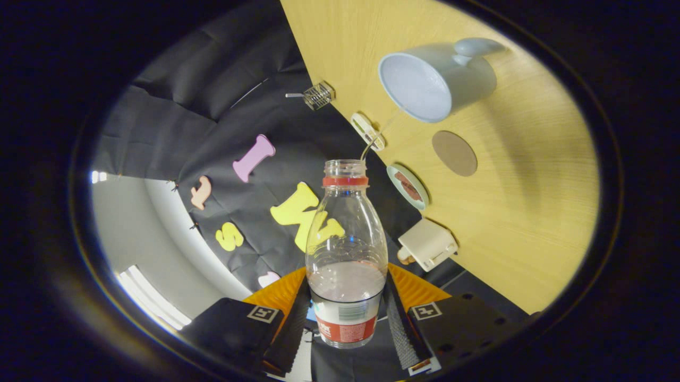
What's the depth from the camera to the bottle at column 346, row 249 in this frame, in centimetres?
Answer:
9.9 centimetres.
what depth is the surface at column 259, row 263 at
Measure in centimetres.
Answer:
98.5 centimetres.
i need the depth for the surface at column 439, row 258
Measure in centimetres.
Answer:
48.7 centimetres.
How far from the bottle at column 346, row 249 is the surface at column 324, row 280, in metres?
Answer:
0.029 metres.
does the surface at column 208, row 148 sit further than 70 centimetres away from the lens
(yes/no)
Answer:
Yes.
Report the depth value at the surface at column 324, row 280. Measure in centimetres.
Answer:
9.8 centimetres.
